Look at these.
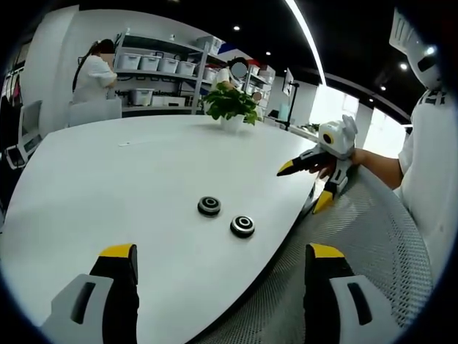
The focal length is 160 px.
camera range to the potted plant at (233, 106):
875mm
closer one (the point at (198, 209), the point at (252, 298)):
the point at (252, 298)
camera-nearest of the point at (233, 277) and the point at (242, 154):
the point at (233, 277)
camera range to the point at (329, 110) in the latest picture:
4424mm
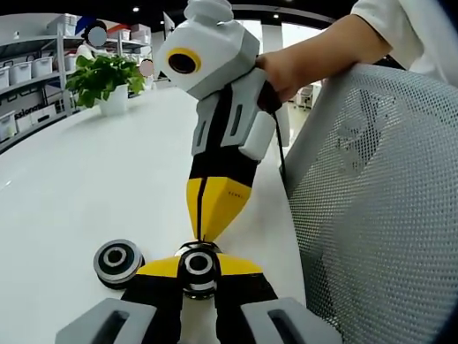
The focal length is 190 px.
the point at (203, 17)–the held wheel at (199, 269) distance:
186mm
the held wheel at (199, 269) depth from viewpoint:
122mm
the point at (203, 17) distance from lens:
103mm
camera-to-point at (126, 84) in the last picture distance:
659mm
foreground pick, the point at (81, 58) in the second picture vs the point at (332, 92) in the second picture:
the point at (332, 92) in the second picture
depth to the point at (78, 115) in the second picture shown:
796mm
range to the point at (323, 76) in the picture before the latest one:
3448mm
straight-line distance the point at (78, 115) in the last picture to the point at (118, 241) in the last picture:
1093mm
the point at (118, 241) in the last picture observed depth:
128mm
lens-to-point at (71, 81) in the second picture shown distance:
488mm
